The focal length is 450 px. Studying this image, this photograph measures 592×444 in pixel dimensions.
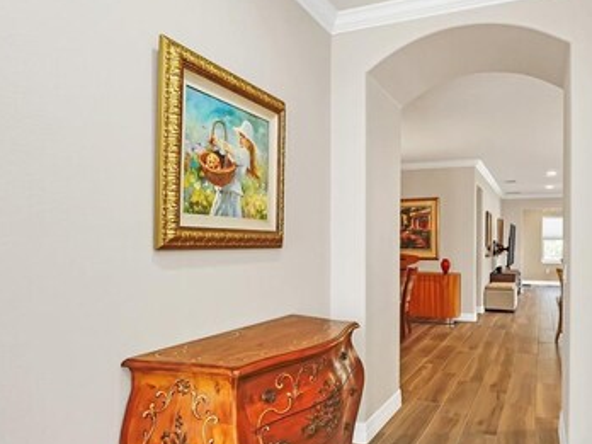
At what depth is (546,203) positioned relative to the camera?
12393mm

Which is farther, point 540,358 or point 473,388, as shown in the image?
point 540,358

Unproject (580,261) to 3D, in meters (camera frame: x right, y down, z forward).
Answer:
(1.42, 0.20, 2.07)

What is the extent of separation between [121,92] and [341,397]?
133 centimetres

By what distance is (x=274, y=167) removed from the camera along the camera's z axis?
2.15m

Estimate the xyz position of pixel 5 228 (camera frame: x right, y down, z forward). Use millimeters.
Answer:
(-683, 24, 1144)

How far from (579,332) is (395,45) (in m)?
1.87

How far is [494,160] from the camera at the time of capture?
7389mm

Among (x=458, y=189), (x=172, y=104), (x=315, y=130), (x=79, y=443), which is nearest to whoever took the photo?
(x=79, y=443)

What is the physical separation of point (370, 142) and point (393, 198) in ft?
2.00

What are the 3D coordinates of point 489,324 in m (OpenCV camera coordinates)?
(3.04, 1.61, 6.60)

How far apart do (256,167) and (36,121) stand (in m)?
0.94

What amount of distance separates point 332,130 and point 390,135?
58 cm

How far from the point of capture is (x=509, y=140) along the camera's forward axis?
5.98 meters

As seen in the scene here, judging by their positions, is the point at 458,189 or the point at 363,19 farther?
the point at 458,189

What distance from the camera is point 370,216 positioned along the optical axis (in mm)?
2737

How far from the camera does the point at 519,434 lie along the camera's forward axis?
8.40 feet

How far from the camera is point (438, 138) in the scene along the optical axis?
595cm

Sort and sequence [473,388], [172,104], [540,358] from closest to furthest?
1. [172,104]
2. [473,388]
3. [540,358]

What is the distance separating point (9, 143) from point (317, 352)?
1.09 m

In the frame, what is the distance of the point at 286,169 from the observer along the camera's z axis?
2.31 meters

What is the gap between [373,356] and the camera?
2725 millimetres

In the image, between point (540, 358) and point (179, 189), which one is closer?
point (179, 189)
